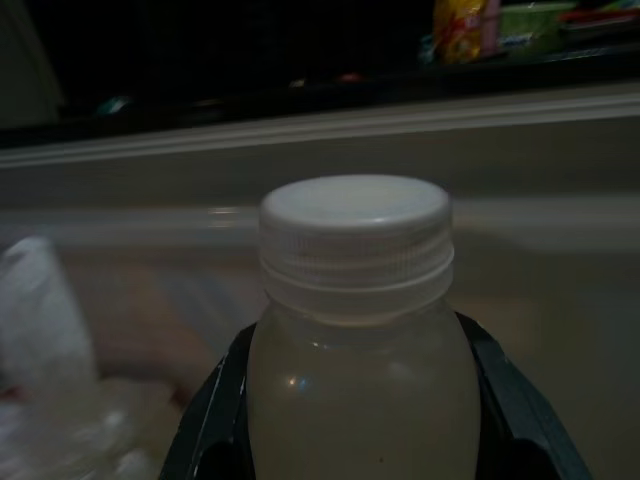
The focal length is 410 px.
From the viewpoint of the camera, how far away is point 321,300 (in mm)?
64

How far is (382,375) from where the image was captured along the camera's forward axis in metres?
0.066

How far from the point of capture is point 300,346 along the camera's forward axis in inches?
2.75

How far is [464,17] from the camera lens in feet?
2.620

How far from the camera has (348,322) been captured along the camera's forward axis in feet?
0.213

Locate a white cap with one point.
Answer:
(354, 215)

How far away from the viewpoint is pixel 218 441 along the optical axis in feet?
0.213

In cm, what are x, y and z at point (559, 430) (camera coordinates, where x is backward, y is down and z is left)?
(-6.5, 3.1, -3.8)

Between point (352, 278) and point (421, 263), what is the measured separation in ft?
0.038

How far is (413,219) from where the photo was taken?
0.063 meters

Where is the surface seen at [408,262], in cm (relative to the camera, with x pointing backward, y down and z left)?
(-6.3, 0.4, -1.4)

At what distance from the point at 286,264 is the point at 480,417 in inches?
1.81

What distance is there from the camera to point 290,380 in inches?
2.76
